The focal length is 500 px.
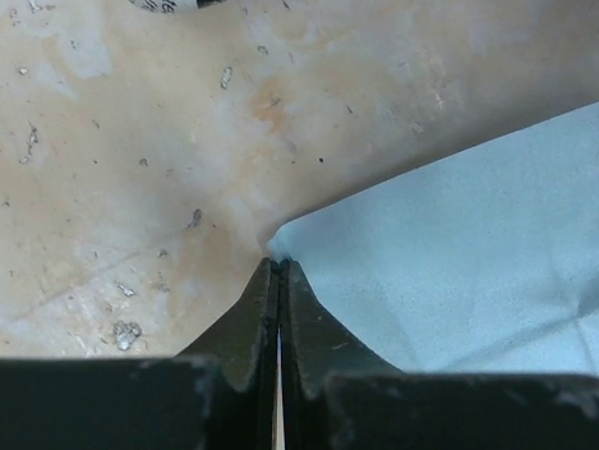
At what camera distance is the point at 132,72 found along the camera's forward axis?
5.58 inches

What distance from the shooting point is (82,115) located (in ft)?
0.470

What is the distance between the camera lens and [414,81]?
14.5 centimetres

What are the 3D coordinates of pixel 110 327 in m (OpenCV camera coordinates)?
(-0.059, 0.032, 0.155)

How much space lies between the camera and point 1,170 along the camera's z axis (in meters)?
0.145

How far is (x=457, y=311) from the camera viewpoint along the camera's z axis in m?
0.155

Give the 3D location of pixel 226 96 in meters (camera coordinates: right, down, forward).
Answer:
(-0.021, -0.037, 0.144)

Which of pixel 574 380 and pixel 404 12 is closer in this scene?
pixel 574 380

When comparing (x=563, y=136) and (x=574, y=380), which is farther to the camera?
(x=563, y=136)

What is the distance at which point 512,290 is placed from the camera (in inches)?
6.04

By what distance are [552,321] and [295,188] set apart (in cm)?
8.8

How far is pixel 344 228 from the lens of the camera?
15.0cm

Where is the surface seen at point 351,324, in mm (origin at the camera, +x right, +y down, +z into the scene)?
(16, 30, 156)

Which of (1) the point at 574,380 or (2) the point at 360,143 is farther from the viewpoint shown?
(2) the point at 360,143

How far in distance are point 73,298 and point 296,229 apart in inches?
2.87

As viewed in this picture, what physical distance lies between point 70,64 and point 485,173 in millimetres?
124

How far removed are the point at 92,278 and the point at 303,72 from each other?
0.089 meters

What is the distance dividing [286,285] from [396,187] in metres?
0.047

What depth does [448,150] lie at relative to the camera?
0.488ft

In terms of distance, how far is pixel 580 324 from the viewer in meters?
0.155
